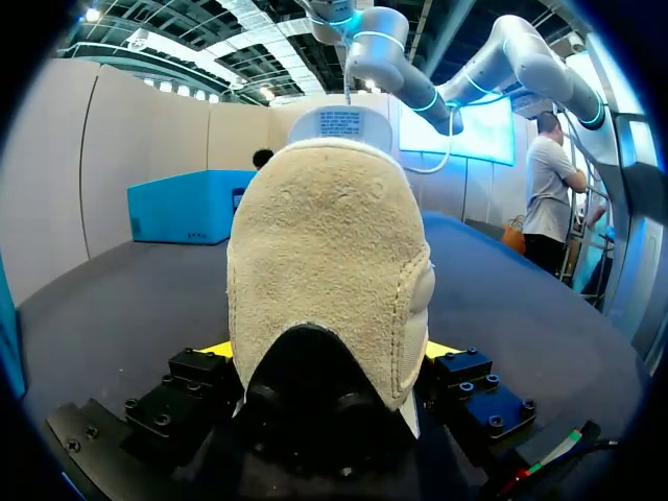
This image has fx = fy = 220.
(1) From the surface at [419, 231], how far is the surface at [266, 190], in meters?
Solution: ~0.057 meters
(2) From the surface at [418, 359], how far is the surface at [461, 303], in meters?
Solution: ~0.161 meters
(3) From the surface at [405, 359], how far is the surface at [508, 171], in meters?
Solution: ~2.168 meters
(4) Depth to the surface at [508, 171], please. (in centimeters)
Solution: ~138.2 centimeters
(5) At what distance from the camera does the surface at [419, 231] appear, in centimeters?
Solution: ~7.7 centimeters
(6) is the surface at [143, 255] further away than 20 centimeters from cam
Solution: yes
